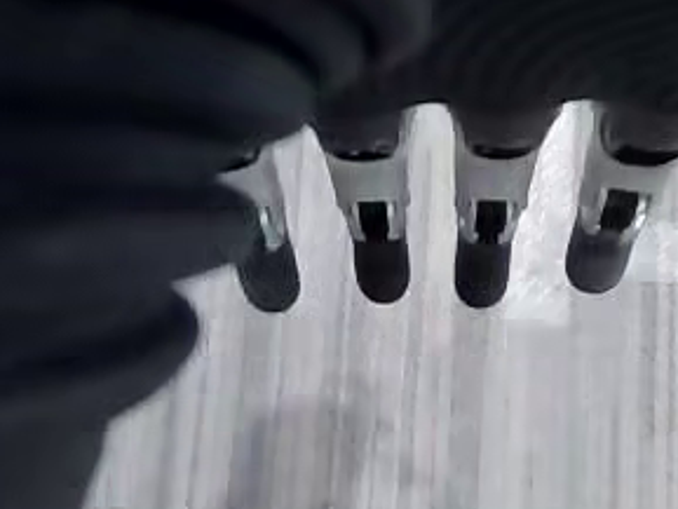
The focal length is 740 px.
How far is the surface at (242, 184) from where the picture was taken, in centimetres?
12.6 centimetres

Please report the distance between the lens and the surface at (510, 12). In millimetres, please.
84 millimetres

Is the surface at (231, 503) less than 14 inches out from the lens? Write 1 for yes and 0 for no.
0

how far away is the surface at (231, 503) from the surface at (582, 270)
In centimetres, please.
45.4 centimetres

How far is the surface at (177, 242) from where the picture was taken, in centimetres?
8.0 centimetres

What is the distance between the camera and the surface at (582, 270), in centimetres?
21.7 centimetres

